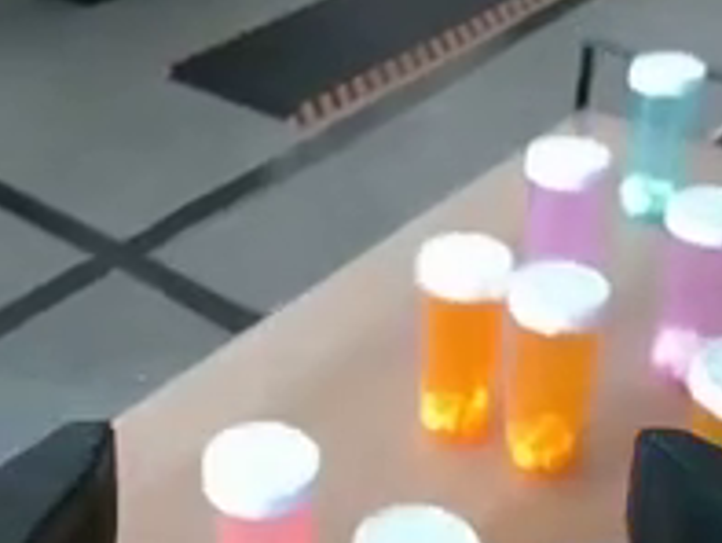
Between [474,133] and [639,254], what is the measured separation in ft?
7.36

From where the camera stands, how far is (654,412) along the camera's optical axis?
374 millimetres

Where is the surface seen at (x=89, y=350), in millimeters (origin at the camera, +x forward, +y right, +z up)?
(1990, -462, -134)

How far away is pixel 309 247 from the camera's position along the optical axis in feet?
7.46

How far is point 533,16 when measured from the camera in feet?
10.59

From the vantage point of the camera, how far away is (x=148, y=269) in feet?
7.18

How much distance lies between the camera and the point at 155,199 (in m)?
2.41

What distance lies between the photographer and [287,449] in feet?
0.88

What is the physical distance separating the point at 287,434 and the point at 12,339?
1.83m

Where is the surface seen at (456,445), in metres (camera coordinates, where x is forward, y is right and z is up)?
(0.359, 0.028, -0.052)

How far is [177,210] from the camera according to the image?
237.0 cm

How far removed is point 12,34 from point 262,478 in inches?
120.35

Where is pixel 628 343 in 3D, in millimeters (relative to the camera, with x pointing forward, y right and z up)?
(403, 89, -24)

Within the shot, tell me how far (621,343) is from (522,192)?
10.7cm

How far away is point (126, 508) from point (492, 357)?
11.4 cm

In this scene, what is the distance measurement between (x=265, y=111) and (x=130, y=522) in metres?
2.46

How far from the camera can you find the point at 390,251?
45.4 centimetres

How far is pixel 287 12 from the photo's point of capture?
3.26 meters
